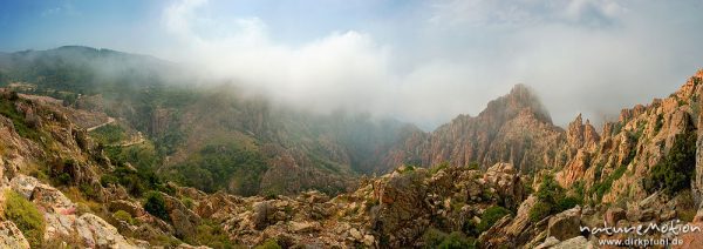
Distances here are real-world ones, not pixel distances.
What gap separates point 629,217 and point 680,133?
2940 cm

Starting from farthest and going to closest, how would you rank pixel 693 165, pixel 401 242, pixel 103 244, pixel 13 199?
1. pixel 401 242
2. pixel 693 165
3. pixel 103 244
4. pixel 13 199

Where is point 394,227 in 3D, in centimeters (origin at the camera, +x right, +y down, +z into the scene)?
(604, 1448, 7081)

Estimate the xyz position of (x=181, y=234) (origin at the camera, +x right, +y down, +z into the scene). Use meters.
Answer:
(-17.48, 11.24, 51.44)

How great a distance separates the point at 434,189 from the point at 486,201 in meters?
8.43

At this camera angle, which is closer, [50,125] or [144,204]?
[144,204]

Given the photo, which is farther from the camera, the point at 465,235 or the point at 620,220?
the point at 465,235

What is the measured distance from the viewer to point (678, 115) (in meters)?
58.6

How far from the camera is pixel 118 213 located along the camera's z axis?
4066 cm

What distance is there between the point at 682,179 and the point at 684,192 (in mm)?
2945

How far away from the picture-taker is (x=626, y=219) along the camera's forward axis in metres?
32.7

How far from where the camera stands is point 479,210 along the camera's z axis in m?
74.7

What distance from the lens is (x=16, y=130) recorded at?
2247 inches

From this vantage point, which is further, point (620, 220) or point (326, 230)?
point (326, 230)

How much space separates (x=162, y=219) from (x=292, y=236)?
16.4 m

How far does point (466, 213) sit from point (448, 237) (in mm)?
9011

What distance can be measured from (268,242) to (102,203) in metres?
19.2

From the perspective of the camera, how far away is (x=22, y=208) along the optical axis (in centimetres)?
2138

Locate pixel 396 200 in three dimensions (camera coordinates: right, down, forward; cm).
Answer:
(662, 1109, 7362)

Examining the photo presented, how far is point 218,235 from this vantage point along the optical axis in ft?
201

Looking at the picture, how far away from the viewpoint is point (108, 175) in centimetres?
6419

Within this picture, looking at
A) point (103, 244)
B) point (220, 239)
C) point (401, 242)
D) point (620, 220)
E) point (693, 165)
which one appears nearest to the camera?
point (103, 244)

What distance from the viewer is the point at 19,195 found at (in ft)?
74.0
